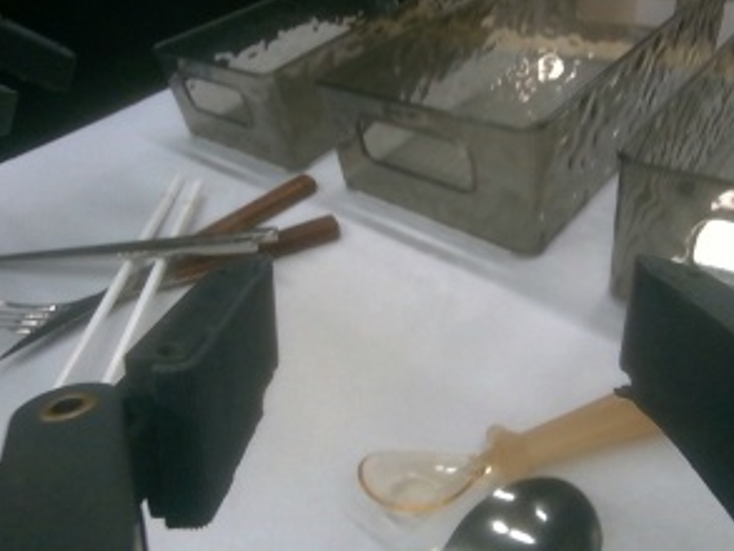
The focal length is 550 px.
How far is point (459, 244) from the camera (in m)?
0.306
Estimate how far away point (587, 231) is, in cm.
29.7
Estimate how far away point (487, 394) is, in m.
0.230
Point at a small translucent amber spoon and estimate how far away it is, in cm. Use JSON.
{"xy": [414, 482], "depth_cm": 20.5}
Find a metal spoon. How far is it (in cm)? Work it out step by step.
Position in the image: (534, 517)
Endpoints: (467, 514), (594, 514)
Span in the image = 594 - 467 = 127 px
Actual span: about 3.9 cm
Depth = focal length * actual span / span in the image = 550 * 3.9 / 127 = 16.9 cm
